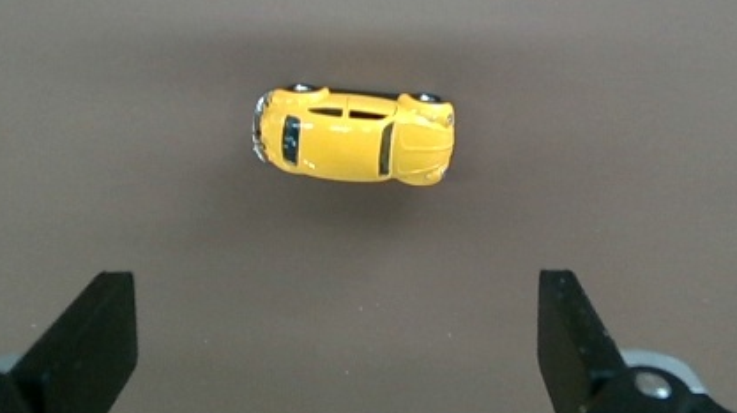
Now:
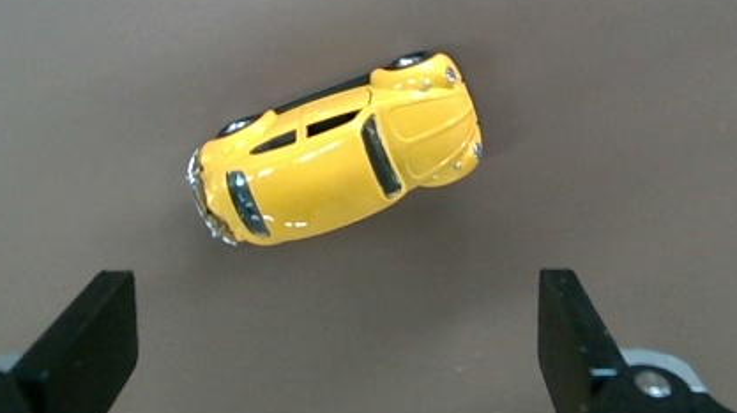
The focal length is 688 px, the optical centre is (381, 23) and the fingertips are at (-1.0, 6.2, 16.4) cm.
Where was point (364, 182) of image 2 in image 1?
[370, 160]
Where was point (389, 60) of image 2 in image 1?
[413, 92]
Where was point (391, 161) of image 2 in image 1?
[390, 155]
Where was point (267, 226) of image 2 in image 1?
[297, 159]
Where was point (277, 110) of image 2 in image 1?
[331, 90]
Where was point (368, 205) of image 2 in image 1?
[363, 175]
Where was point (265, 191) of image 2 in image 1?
[305, 137]
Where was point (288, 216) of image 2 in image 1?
[310, 158]
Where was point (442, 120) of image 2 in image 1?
[431, 145]
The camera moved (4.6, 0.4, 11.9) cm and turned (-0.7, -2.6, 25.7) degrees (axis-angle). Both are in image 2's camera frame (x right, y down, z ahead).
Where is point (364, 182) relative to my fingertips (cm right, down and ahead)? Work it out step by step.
Same point in image 1: (370, 160)
Lens distortion: small
Corrected for the turn = (370, 160) rotated by (0.7, 2.6, -25.7) degrees = (459, 136)
Disparity in x = 459 - 364 = 95 px
Pixels from centre = 459 - 381 = 78 px
Depth = (focal length * move right - pixels from centre * move ahead) / disparity = (688 * 4.6 - 78 * 11.9) / 95 = (3164.8 - 928.2) / 95 = 2236.6 / 95 = 23.5 cm
Right of the camera = (x - centre x) * depth / focal length = (364 - 381) * 23.5 / 688 = -0.6 cm
Down from the camera = (y - centre y) * depth / focal length = (182 - 23) * 23.5 / 688 = 5.4 cm
From the fingertips = (right, down, depth) - fingertips = (-0.6, 5.4, 23.5) - (-1.0, 6.2, 16.4) = (0.4, -0.8, 7.1) cm
Between the fingers? no
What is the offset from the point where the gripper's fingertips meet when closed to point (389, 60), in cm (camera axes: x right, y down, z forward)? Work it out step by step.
Same point in image 1: (413, 92)
Lens distortion: small
Corrected for the turn = (413, 92) rotated by (0.7, 2.6, -25.7) degrees = (468, 56)
Disparity in x = 468 - 389 = 79 px
Pixels from centre = 468 - 381 = 87 px
Depth = (focal length * move right - pixels from centre * move ahead) / disparity = (688 * 4.6 - 87 * 11.9) / 79 = (3164.8 - 1035.3) / 79 = 2129.5 / 79 = 27.0 cm
Right of the camera = (x - centre x) * depth / focal length = (389 - 381) * 27.0 / 688 = 0.3 cm
Down from the camera = (y - centre y) * depth / focal length = (60 - 23) * 27.0 / 688 = 1.5 cm
From the fingertips = (right, down, depth) - fingertips = (0.3, 1.5, 27.0) - (-1.0, 6.2, 16.4) = (1.3, -4.7, 10.6) cm
Between the fingers? no
